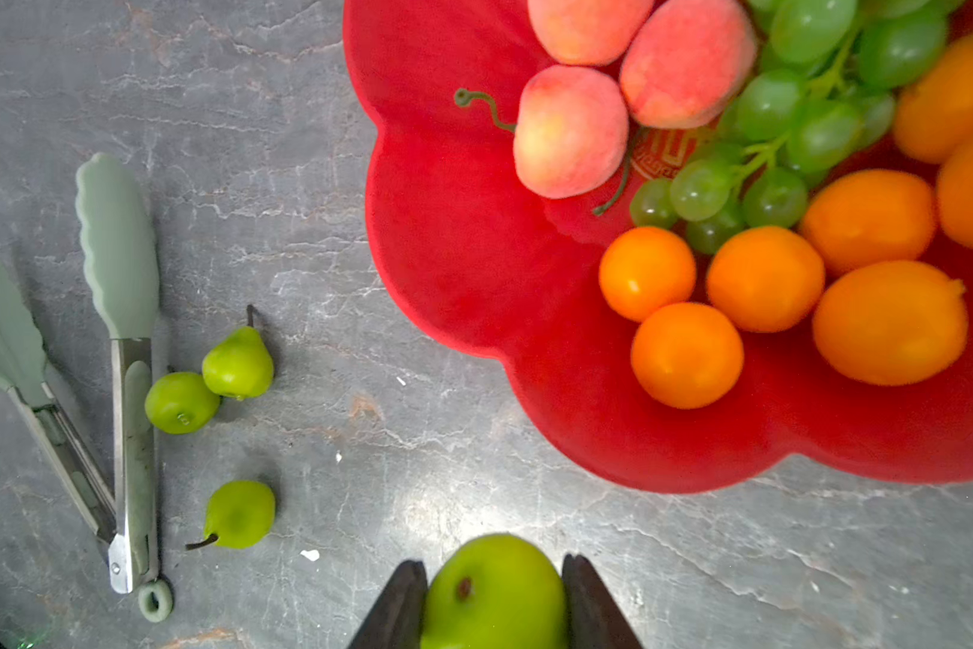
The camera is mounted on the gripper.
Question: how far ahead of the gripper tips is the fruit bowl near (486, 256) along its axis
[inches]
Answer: 4 inches

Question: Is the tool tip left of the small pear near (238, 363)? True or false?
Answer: false

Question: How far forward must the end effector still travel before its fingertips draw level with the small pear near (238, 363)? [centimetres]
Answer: 11 centimetres

